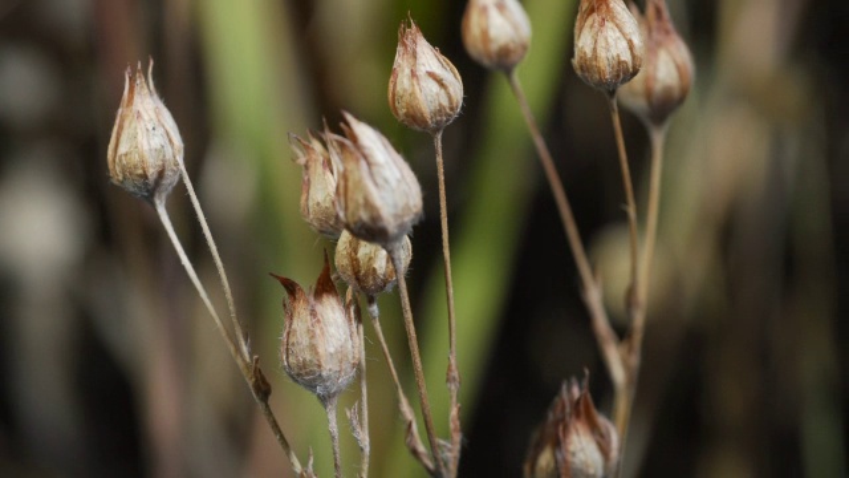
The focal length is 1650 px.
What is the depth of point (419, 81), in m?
0.095
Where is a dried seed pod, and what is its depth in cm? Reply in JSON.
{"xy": [319, 337], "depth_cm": 9.1}
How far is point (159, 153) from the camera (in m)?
0.095
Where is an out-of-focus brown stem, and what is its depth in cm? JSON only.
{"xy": [576, 246], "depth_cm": 10.8}
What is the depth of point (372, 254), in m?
0.094
